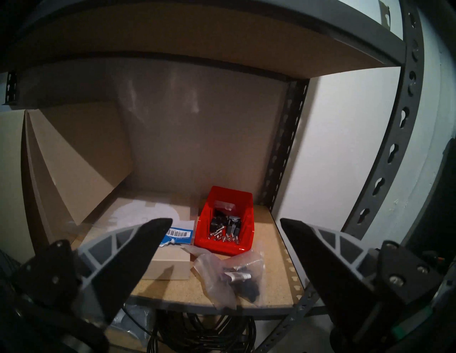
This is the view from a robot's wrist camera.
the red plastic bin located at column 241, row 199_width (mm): 104
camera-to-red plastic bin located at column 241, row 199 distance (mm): 437
